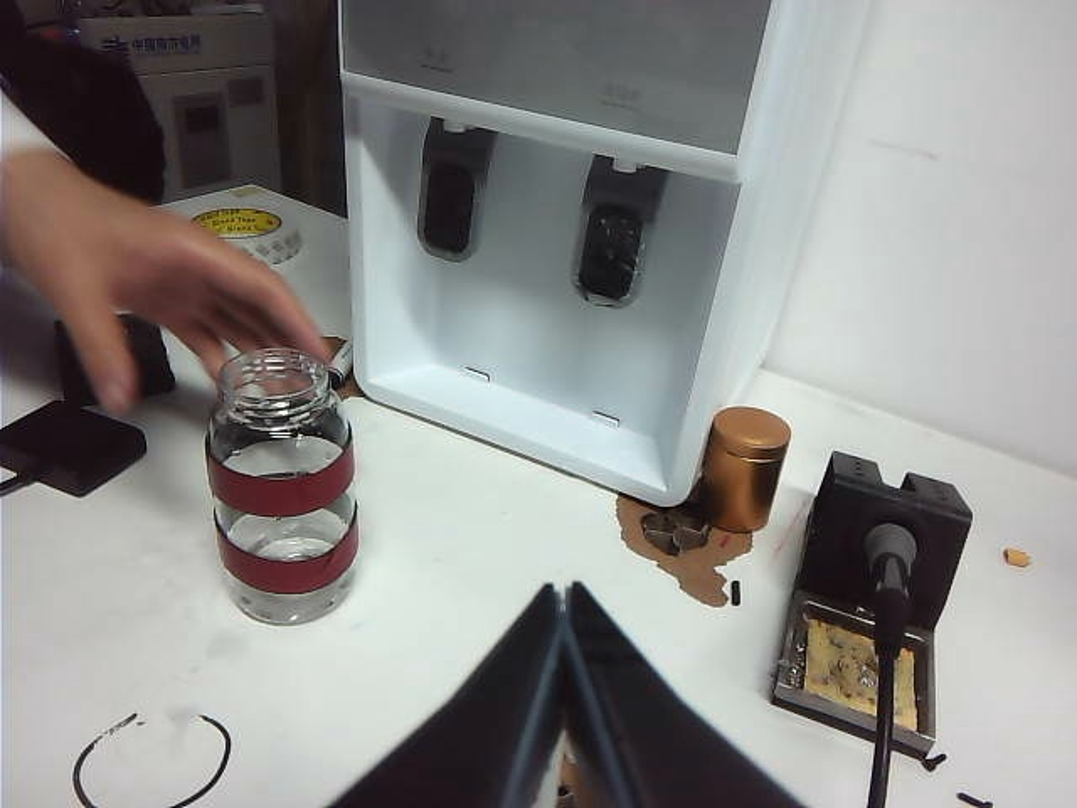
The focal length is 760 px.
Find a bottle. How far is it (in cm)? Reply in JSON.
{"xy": [278, 441], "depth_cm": 32.7}
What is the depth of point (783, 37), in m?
0.325
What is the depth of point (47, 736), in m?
0.314
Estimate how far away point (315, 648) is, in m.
0.364
